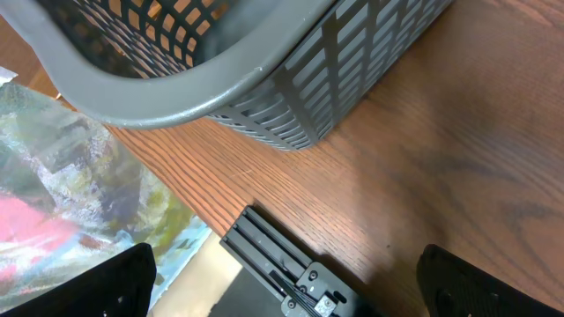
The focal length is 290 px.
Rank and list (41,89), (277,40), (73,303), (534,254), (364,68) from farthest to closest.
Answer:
(41,89) → (534,254) → (364,68) → (277,40) → (73,303)

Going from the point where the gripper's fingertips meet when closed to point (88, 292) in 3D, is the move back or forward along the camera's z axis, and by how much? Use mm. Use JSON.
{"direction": "back", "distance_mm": 29}

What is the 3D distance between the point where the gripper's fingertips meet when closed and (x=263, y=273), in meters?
0.261

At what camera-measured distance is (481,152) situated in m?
0.322

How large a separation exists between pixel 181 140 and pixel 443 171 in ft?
1.152

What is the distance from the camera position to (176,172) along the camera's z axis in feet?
1.365

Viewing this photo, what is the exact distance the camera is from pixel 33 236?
18.50 inches

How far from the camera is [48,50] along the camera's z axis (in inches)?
5.71

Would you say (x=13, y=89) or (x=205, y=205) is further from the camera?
(x=13, y=89)

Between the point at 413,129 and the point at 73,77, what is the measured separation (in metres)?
0.333

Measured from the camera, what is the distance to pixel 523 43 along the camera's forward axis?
335 millimetres

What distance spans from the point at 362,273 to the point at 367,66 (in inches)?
8.93

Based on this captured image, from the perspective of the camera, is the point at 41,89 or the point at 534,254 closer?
the point at 534,254

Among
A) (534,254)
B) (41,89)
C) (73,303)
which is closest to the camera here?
(73,303)

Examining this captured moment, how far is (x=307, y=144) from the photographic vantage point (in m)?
0.334

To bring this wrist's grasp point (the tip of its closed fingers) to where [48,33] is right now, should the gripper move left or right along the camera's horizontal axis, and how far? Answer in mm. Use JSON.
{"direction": "left", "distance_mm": 122}

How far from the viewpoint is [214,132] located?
1.355 ft

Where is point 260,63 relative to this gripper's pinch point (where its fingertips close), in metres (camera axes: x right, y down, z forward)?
(-0.008, -0.071, 0.018)

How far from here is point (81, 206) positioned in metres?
0.459

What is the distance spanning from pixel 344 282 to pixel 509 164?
0.226 meters

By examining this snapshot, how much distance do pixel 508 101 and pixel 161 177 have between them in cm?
45.8

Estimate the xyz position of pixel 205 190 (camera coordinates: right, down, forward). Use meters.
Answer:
(-0.108, 0.043, 0.399)

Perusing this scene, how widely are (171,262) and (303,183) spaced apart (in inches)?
8.37

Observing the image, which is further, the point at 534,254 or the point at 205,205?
the point at 205,205

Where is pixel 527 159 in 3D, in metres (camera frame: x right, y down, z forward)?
(0.266, 0.000, 0.309)

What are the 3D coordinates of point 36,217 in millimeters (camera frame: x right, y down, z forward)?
(-416, 97, 477)

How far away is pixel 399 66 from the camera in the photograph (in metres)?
0.365
